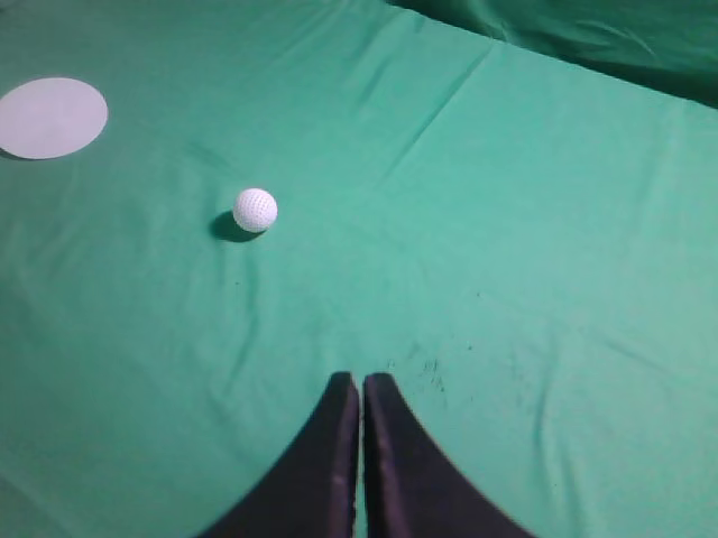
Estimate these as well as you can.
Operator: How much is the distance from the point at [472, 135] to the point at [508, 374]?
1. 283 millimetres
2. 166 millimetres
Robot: 1. 283 millimetres
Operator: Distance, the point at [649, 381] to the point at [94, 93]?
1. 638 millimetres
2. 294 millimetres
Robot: 1. 638 millimetres
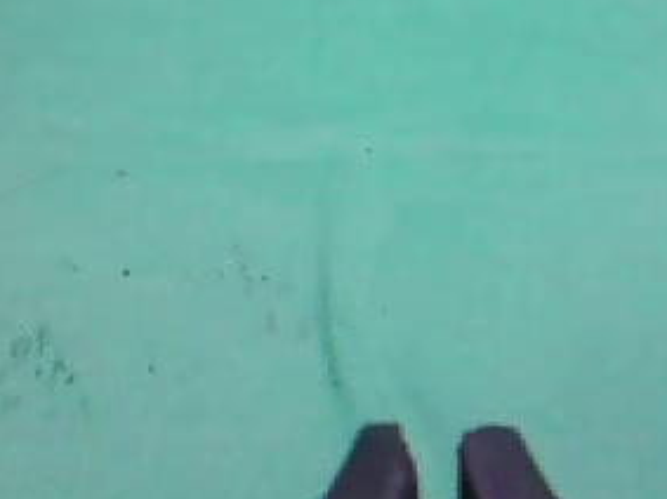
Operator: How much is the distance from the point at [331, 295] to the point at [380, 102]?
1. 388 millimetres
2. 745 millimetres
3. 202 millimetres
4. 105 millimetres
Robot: 4. 105 millimetres
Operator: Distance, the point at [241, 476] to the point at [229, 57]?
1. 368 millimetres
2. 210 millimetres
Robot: 2. 210 millimetres
